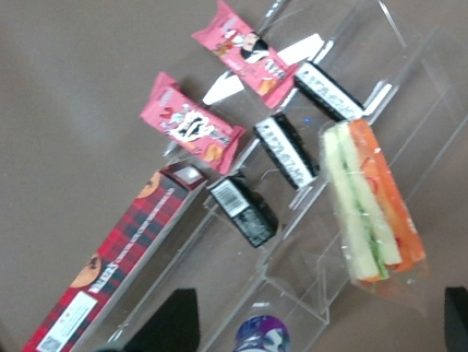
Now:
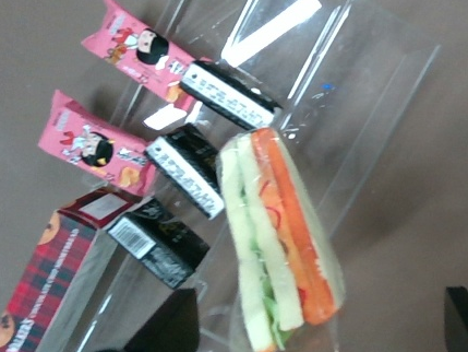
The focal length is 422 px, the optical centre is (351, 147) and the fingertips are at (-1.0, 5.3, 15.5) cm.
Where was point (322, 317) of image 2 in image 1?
[414, 259]
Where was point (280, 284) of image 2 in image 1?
[382, 232]
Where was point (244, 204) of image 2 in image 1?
[347, 174]
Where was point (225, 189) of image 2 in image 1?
[329, 161]
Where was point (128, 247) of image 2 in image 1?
[224, 206]
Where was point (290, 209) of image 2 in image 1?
[385, 180]
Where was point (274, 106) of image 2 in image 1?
[362, 106]
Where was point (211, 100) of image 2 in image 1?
[316, 93]
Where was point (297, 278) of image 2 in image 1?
[394, 230]
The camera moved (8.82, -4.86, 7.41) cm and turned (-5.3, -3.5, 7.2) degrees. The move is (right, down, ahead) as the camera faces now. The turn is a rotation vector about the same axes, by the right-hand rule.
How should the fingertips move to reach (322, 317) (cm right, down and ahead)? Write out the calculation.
Same point in image 1: (414, 259)
Lens distortion: small
With the camera's turn undone = (414, 259) rotated by (5.3, 3.5, -7.2) degrees = (450, 209)
Shift in x = 450 - 322 = 128 px
Pixels from centre = 450 - 351 = 99 px
Depth = (focal length × move right - pixels from centre × move ahead) / shift = (422 × 8.82 - 99 × 7.41) / 128 = (3722.04 - 733.59) / 128 = 2988.45 / 128 = 23.3 cm
Right of the camera = (x - centre x) × depth / focal length = (322 - 351) × 23.3 / 422 = -1.6 cm
Down from the camera = (y - centre y) × depth / focal length = (317 - 147) × 23.3 / 422 = 9.4 cm
Offset = (right, down, depth) - fingertips = (-1.6, 9.4, 23.3) - (-1.0, 5.3, 15.5) = (-0.6, 4.1, 7.8) cm
Between the fingers? no
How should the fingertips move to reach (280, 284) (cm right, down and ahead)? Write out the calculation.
Same point in image 1: (382, 232)
Lens distortion: small
With the camera's turn undone = (382, 232) rotated by (5.3, 3.5, -7.2) degrees = (415, 186)
Shift in x = 415 - 280 = 135 px
Pixels from centre = 415 - 351 = 64 px
Depth = (focal length × move right - pixels from centre × move ahead) / shift = (422 × 8.82 - 64 × 7.41) / 135 = (3722.04 - 474.24) / 135 = 3247.8 / 135 = 24.1 cm
Right of the camera = (x - centre x) × depth / focal length = (280 - 351) × 24.1 / 422 = -4.1 cm
Down from the camera = (y - centre y) × depth / focal length = (284 - 147) × 24.1 / 422 = 7.8 cm
Offset = (right, down, depth) - fingertips = (-4.1, 7.8, 24.1) - (-1.0, 5.3, 15.5) = (-3.1, 2.5, 8.6) cm
Between the fingers? no
